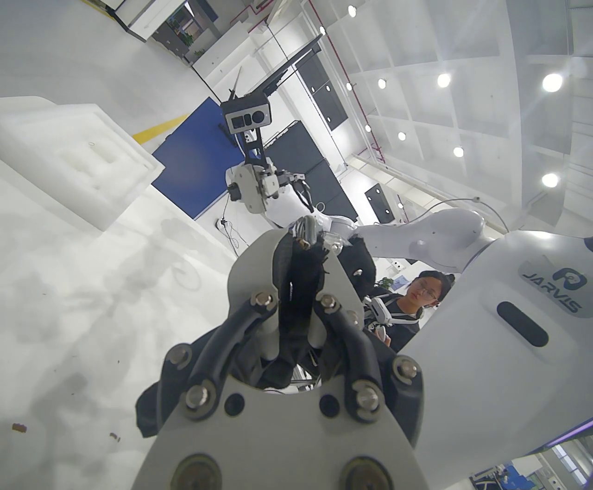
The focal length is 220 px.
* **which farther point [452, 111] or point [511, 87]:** Point [452, 111]
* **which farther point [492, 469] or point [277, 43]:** Point [277, 43]
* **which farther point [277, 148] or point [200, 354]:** Point [277, 148]
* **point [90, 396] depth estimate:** 0.21 meters
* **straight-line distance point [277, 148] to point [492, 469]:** 4.00 meters
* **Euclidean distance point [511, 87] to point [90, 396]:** 4.89 meters
